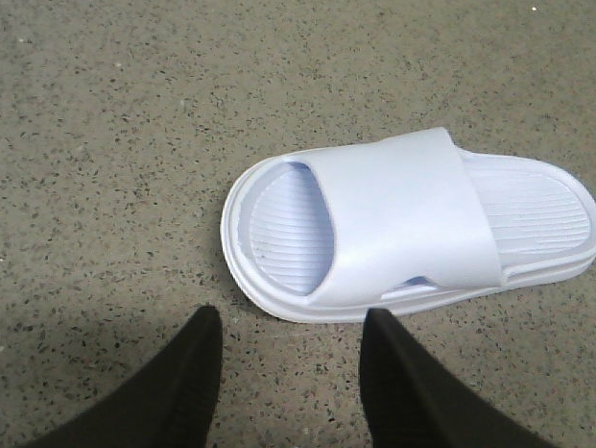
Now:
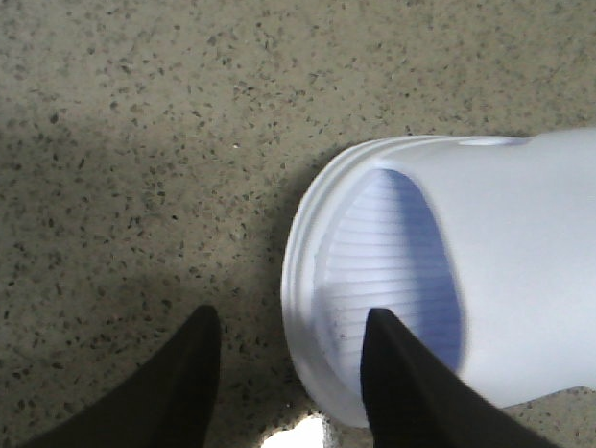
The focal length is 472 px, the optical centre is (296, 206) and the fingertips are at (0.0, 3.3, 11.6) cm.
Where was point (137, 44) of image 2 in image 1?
[133, 106]
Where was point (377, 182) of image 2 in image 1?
[289, 173]
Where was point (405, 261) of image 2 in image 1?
[308, 216]
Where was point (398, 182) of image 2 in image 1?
[302, 171]
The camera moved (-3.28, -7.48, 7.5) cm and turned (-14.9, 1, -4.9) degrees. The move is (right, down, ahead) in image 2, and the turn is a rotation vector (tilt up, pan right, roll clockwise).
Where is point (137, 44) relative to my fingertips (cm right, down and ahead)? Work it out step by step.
Same point in image 1: (133, 106)
Lens distortion: small
With the camera's turn undone = (133, 106) rotated by (14.9, -1, 4.9) degrees = (122, -50)
Shift in y = -50 − 44 = -94 px
Pixels from centre = -50 − 206 = -256 px
Depth = (focal length × move down − pixels from centre × move ahead) / shift = (472 × (-7.48) − (-256) × 7.5) / (-94) = (-3530.56 − (-1920)) / (-94) = -1610.56 / (-94) = 17.1 cm
Right of the camera = (x − centre x) × depth / focal length = (137 − 296) × 17.1 / 472 = -5.8 cm
Down from the camera = (y − centre y) × depth / focal length = (44 − 206) × 17.1 / 472 = -5.9 cm
Offset = (right, down, depth) − fingertips = (-5.8, -5.9, 17.1) − (0.0, 3.3, 11.6) = (-5.8, -9.2, 5.5) cm
Between the fingers? no
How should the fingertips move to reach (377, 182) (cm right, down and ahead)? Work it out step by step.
Same point in image 1: (289, 173)
Lens distortion: small
With the camera's turn undone = (289, 173) rotated by (14.9, -1, 4.9) degrees = (289, 44)
Shift in y = 44 − 182 = -138 px
Pixels from centre = 44 − 206 = -162 px
Depth = (focal length × move down − pixels from centre × move ahead) / shift = (472 × (-7.48) − (-162) × 7.5) / (-138) = (-3530.56 − (-1215)) / (-138) = -2315.56 / (-138) = 16.8 cm
Right of the camera = (x − centre x) × depth / focal length = (377 − 296) × 16.8 / 472 = 2.9 cm
Down from the camera = (y − centre y) × depth / focal length = (182 − 206) × 16.8 / 472 = -0.9 cm
Offset = (right, down, depth) − fingertips = (2.9, -0.9, 16.8) − (0.0, 3.3, 11.6) = (2.9, -4.2, 5.2) cm
Between the fingers? no
